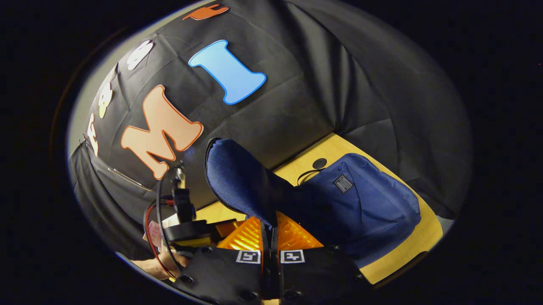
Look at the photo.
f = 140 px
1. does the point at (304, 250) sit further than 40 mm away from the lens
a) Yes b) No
a
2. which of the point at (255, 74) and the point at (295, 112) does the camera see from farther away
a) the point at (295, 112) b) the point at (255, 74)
a
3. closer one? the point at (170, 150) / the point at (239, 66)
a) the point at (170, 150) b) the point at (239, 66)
b
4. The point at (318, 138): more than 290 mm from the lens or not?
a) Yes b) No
a
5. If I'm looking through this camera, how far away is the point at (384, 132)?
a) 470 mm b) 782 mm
a
